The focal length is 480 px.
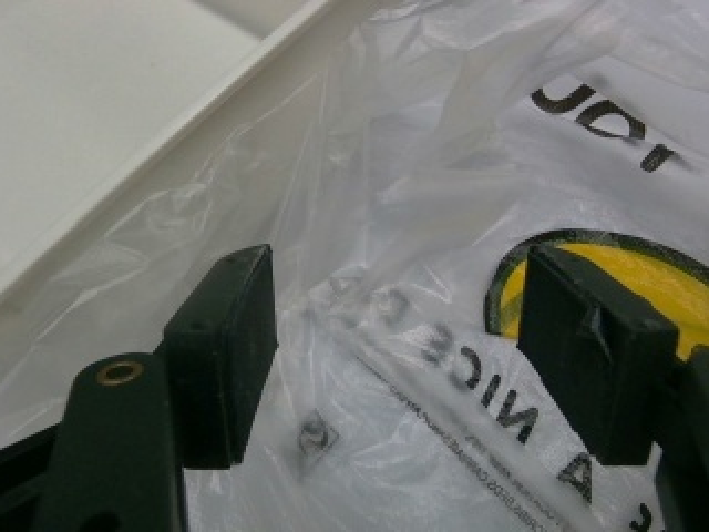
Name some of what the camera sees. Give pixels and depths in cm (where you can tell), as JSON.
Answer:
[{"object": "thin film", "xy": [402, 333]}, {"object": "small dark screw", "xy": [311, 435], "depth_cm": 17.1}]

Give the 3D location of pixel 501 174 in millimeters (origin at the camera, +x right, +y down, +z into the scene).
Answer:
(61, -38, 198)

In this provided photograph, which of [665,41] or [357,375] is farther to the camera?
[357,375]

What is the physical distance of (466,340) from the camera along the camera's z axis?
178 mm

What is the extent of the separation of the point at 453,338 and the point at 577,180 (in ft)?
0.274

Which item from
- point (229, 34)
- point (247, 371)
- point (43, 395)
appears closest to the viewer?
point (247, 371)

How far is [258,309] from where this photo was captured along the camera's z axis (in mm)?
92

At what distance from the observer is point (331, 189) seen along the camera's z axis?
179mm

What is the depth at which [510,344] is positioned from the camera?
175 mm

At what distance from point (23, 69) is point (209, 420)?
0.294m

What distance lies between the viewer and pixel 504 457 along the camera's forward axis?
160 mm

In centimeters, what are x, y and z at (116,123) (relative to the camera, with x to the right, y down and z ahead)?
(-12.1, -7.3, 24.9)

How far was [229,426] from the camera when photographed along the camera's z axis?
7.5cm

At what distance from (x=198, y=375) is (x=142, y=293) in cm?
7.7

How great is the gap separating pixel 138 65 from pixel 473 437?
25.1 centimetres

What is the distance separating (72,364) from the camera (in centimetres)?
12.6

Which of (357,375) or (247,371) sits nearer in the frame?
(247,371)

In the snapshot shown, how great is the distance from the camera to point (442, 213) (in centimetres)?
19.1
